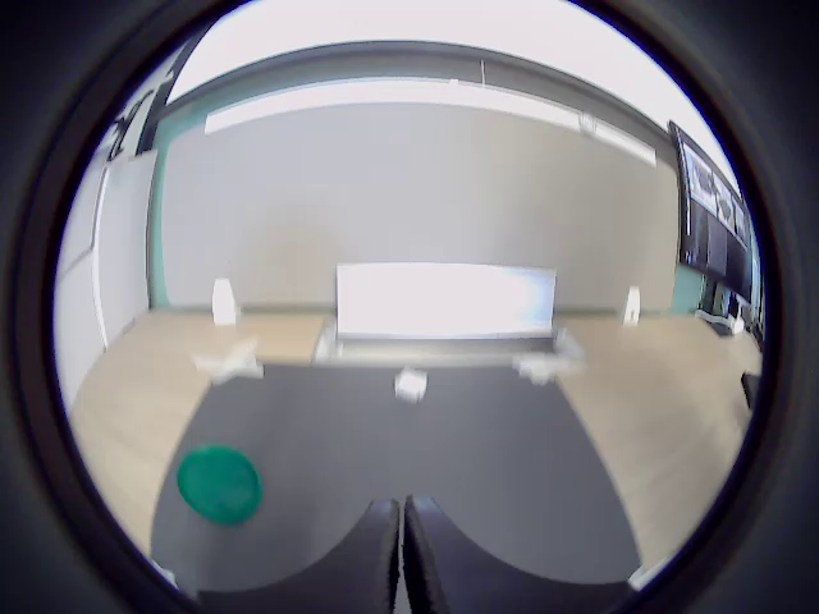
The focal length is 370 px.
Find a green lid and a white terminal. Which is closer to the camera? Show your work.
Green lid: at (219, 484), depth ≈ 21.0 cm
White terminal: at (410, 385), depth ≈ 35.4 cm
Depths: 21.0 < 35.4
Answer: green lid
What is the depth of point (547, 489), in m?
0.228
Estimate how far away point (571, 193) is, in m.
0.460
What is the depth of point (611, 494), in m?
0.203
